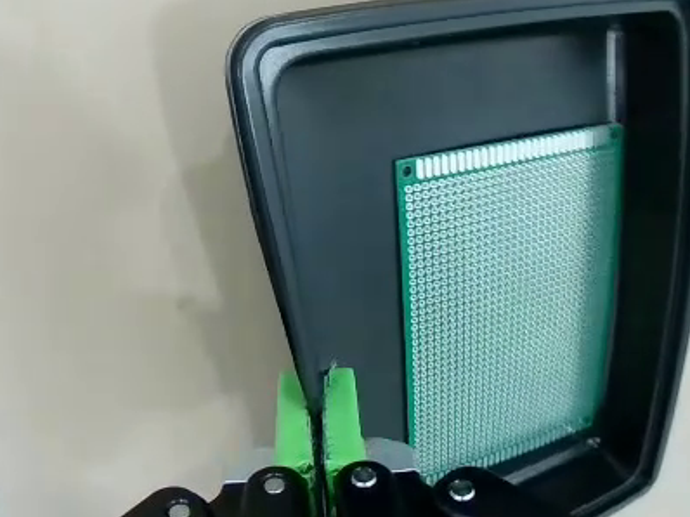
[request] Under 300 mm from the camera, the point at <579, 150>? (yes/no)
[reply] Yes
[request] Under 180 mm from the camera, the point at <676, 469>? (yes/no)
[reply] No
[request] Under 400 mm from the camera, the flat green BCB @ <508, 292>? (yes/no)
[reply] Yes
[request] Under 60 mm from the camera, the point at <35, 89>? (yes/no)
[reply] No
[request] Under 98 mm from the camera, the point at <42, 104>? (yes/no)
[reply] No
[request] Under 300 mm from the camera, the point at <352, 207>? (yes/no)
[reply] Yes
